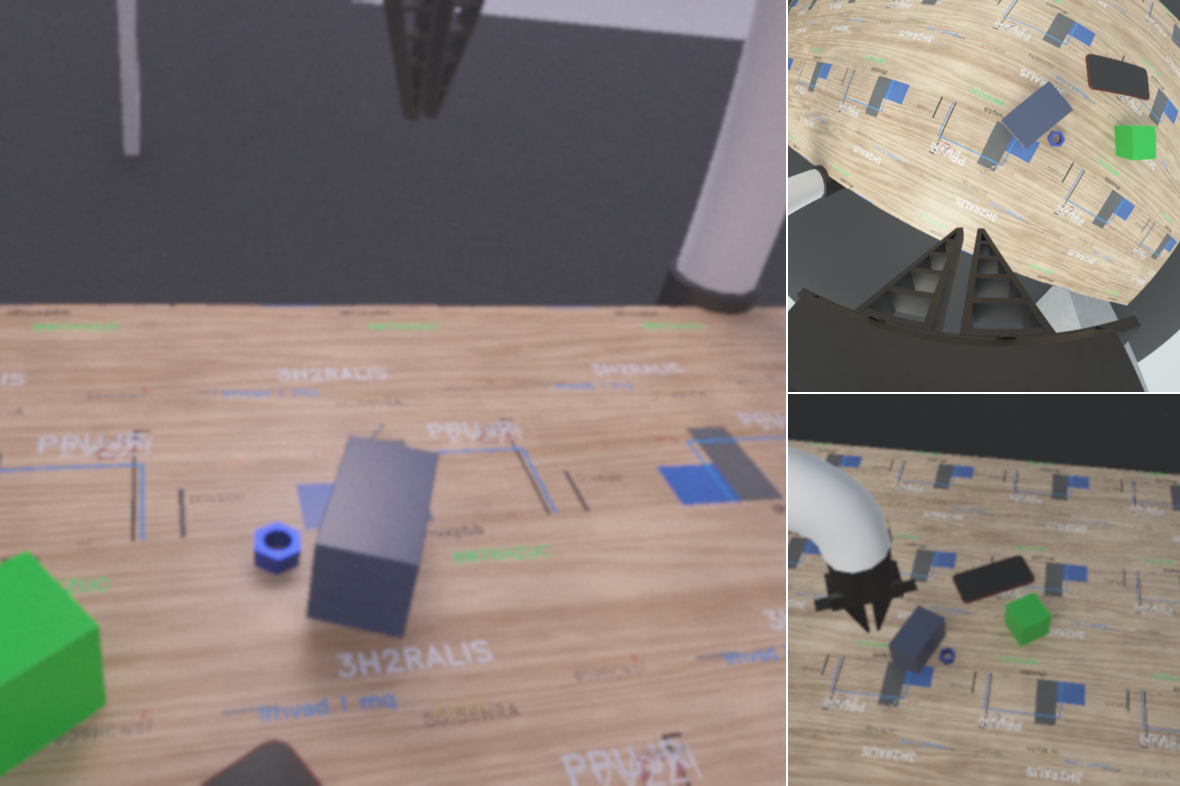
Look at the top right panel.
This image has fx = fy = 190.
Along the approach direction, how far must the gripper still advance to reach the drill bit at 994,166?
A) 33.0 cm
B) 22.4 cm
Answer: B)
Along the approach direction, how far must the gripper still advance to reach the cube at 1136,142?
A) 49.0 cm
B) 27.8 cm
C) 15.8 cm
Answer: C)
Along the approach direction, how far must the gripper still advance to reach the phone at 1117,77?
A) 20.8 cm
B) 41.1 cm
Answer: A)
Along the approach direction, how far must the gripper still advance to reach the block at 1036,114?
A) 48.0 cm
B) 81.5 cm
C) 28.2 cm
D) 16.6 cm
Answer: D)
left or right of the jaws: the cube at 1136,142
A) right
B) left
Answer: A)
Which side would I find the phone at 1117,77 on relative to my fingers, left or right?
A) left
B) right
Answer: B)
